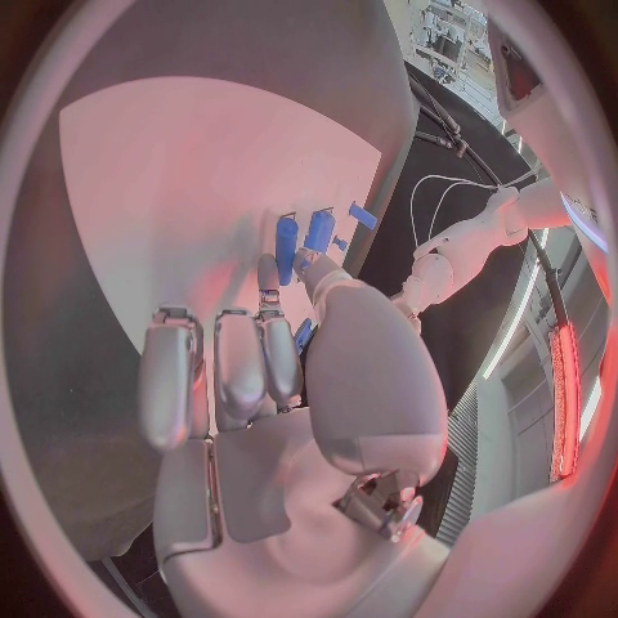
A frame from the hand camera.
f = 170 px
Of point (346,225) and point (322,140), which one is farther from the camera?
point (346,225)
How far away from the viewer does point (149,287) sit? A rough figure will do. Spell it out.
three inches
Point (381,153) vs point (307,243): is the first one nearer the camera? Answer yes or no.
no
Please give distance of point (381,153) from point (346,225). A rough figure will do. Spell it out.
six inches
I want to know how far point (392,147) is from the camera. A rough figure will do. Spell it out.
twelve inches
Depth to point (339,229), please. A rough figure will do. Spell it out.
ten inches
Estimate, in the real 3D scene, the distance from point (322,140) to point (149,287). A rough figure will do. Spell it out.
six inches
